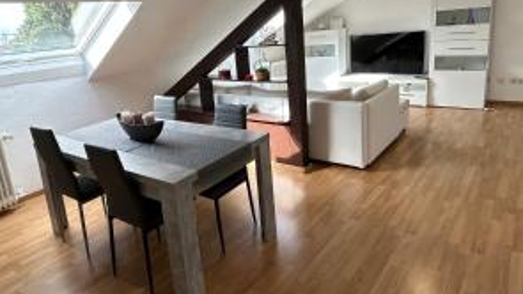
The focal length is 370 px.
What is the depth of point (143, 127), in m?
2.598
